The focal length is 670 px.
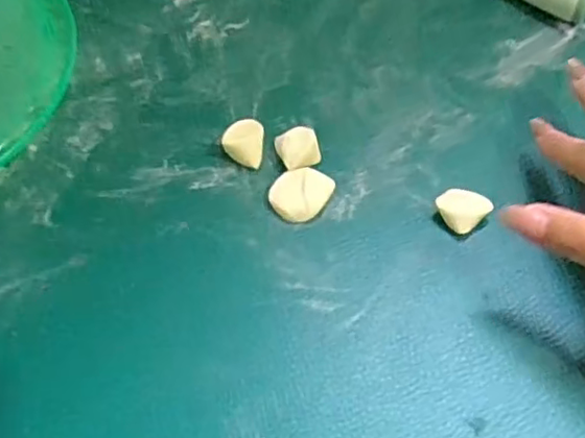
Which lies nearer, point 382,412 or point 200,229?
point 382,412

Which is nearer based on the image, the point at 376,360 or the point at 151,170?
the point at 376,360

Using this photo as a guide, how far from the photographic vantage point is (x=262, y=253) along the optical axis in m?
0.353

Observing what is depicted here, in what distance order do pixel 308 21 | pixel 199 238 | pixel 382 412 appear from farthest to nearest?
pixel 308 21
pixel 199 238
pixel 382 412

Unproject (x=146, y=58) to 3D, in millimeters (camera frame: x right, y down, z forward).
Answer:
(-92, -101, 426)

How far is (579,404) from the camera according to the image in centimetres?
31.0

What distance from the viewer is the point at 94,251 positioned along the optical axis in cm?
36.0

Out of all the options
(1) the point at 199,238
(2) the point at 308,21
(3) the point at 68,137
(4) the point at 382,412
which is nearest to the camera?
(4) the point at 382,412

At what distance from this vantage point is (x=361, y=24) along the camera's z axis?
435 millimetres

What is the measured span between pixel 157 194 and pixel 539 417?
22.7cm

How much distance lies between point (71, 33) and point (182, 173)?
0.136 metres

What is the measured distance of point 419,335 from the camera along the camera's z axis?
32.8 centimetres

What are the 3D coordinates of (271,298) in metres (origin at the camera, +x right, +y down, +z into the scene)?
(-0.011, 0.040, 0.341)

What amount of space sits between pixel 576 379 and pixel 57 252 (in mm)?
269

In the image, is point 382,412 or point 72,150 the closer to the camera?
point 382,412

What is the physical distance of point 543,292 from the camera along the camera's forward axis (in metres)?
0.334

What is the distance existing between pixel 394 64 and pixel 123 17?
0.182 meters

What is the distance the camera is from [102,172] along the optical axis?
38.3 cm

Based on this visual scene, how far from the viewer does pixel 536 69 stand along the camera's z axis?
0.407 metres

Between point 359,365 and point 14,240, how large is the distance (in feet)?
0.640

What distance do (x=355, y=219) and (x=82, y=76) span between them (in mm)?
196

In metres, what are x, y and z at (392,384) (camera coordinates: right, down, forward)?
(0.047, 0.078, 0.317)

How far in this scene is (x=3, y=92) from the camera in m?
0.387
